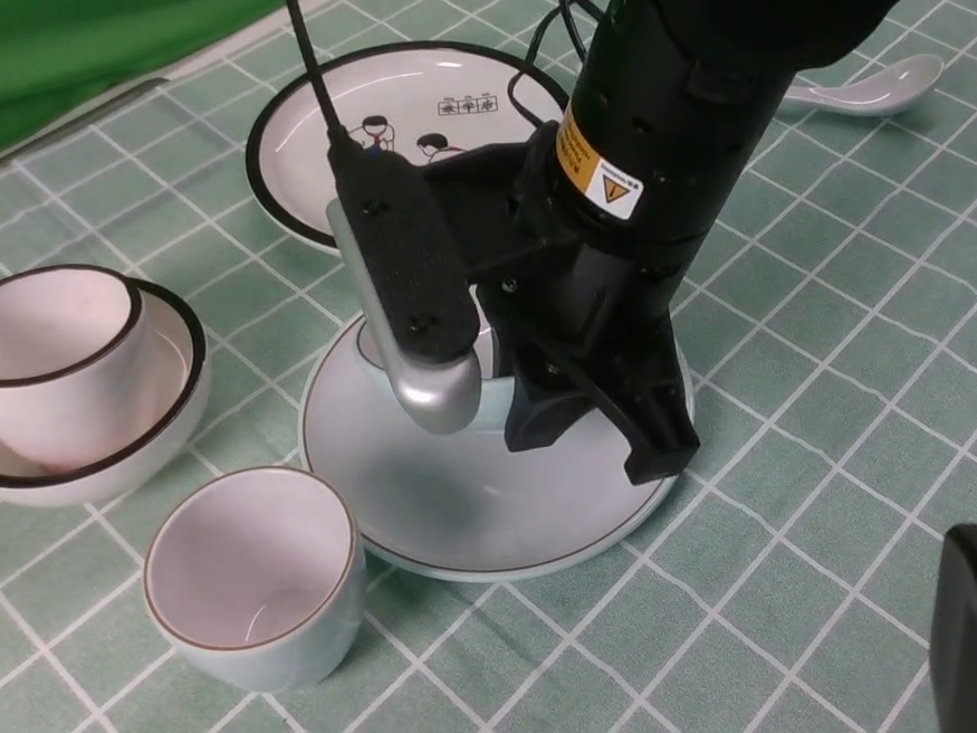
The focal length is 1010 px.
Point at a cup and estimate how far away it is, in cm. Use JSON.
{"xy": [252, 572], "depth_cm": 40.0}
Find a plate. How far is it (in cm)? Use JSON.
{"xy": [417, 92], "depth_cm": 62.9}
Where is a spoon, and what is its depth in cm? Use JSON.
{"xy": [892, 88], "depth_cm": 63.3}
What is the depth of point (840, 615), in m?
0.426
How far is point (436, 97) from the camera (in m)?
0.629
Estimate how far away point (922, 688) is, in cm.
40.7
